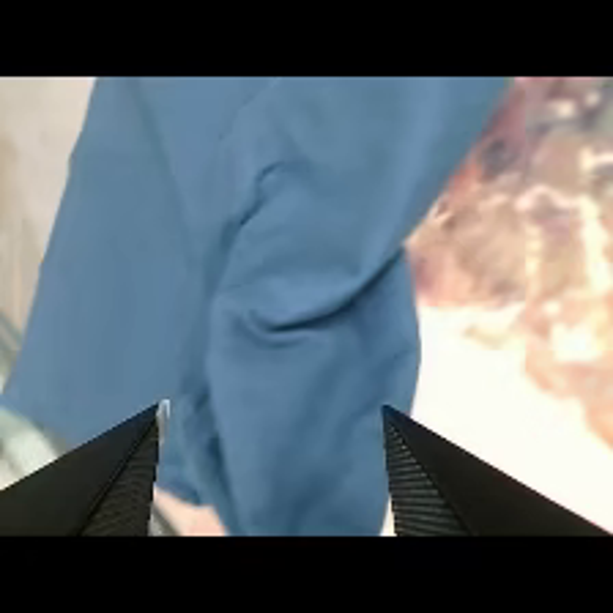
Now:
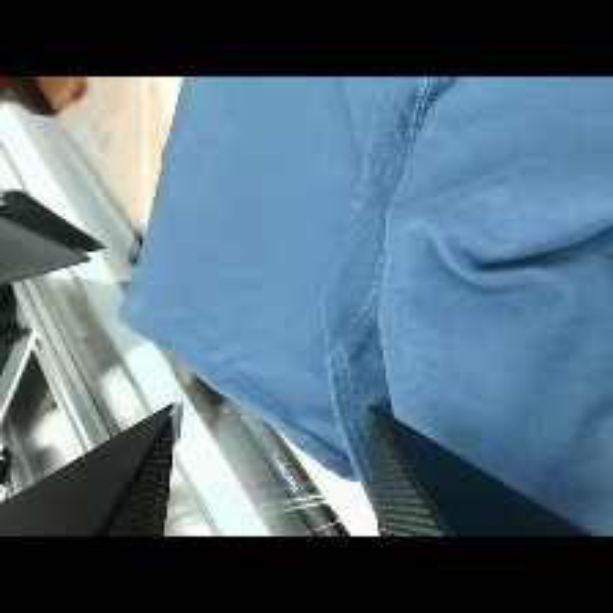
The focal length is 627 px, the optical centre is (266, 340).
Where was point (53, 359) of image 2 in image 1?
out of view
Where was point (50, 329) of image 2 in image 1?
out of view
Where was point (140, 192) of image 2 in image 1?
[25, 290]
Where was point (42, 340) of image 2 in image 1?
out of view
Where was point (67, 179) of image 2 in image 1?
out of view
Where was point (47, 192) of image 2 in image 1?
out of view
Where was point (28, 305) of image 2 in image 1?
out of view
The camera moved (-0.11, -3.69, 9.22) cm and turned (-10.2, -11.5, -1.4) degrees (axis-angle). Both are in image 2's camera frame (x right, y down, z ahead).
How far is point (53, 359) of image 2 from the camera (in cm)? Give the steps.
Same point in image 1: out of view, so can't triangulate
Depth ≈ 57.1 cm
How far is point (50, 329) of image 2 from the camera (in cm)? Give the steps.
Same point in image 1: out of view, so can't triangulate
Depth ≈ 58.9 cm
